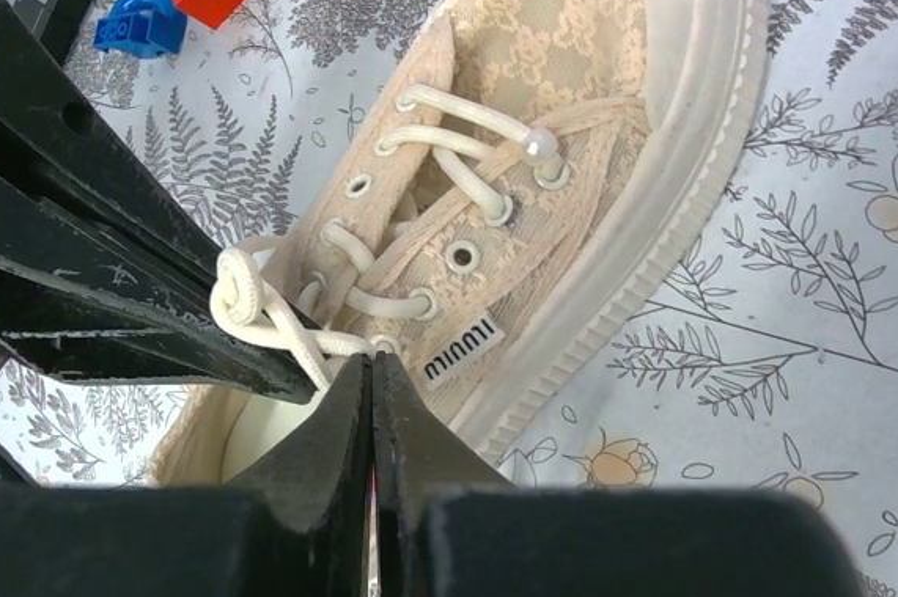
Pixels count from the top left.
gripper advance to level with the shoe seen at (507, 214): 42 mm
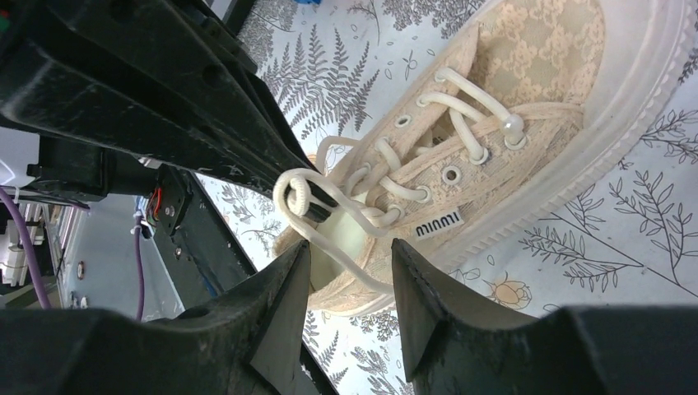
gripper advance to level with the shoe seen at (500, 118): 44 mm
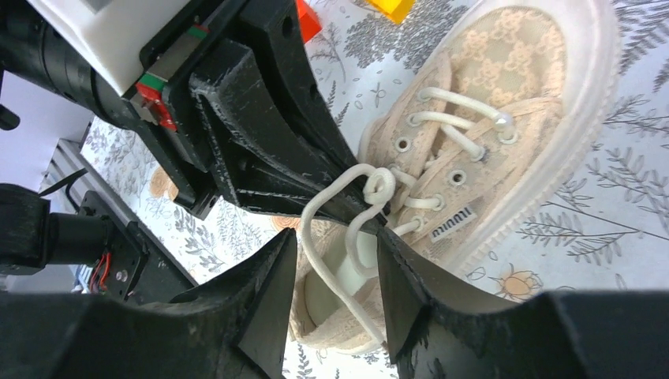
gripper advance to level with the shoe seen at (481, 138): 47 mm
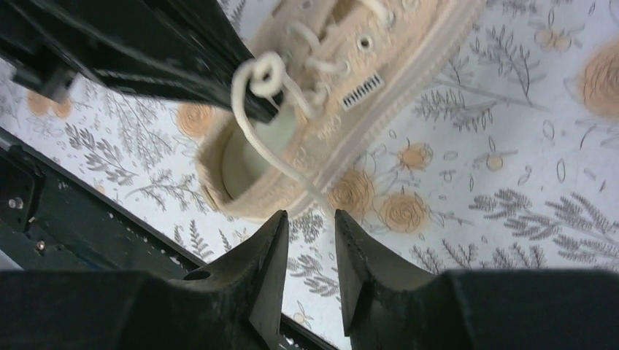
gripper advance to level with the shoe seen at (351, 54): 70 mm
